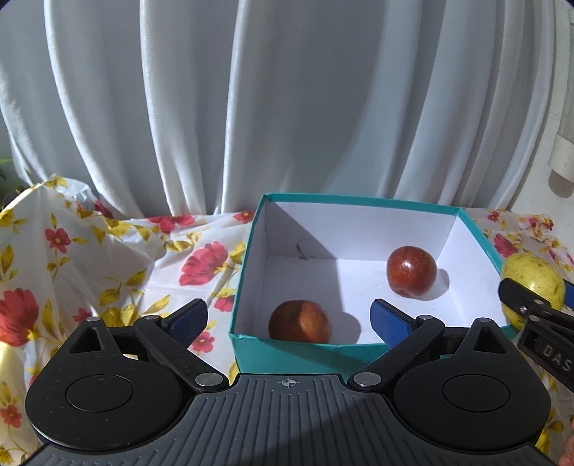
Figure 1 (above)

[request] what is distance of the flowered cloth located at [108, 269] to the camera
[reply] 324 millimeters.
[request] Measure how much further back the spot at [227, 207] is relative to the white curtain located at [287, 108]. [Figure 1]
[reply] 88 millimeters.
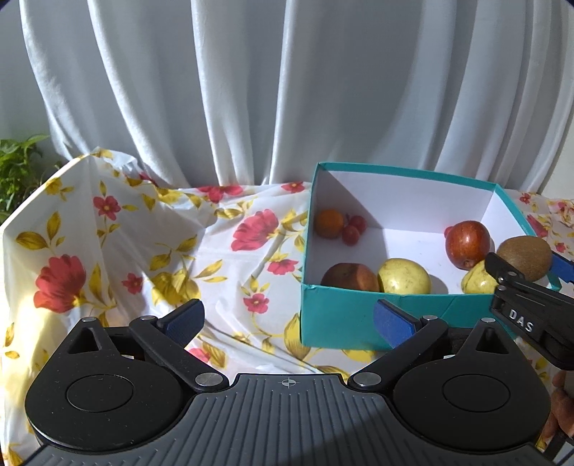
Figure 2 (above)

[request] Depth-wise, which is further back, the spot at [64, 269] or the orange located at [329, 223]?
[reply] The orange located at [329, 223].
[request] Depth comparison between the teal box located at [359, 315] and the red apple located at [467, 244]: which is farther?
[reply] The red apple.
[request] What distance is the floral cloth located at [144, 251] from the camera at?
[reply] 336 millimeters.
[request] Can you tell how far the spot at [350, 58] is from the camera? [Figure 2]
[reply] 344 millimeters.
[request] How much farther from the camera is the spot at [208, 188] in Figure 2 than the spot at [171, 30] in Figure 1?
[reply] 212 millimeters.
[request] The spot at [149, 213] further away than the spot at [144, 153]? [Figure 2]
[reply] No.
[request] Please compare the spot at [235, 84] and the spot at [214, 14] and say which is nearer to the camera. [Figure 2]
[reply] The spot at [214, 14].
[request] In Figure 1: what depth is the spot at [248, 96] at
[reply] 339 millimeters.
